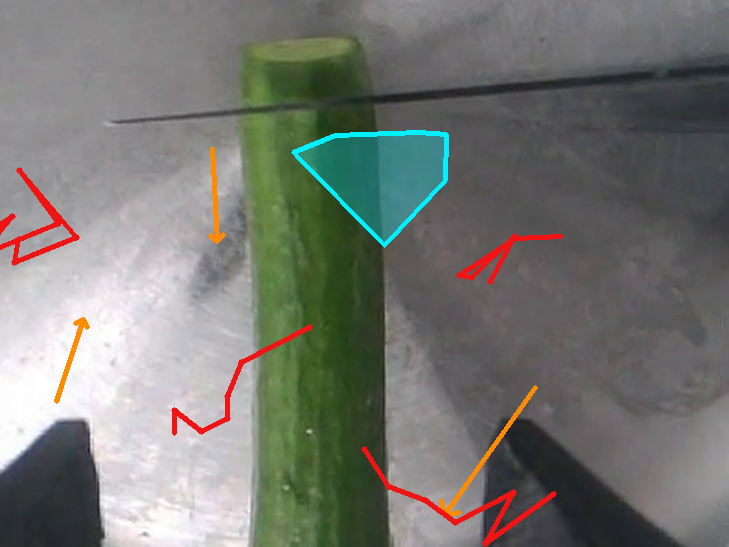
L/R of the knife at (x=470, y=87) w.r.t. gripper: right
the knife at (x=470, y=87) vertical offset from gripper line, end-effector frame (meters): 0.04 up
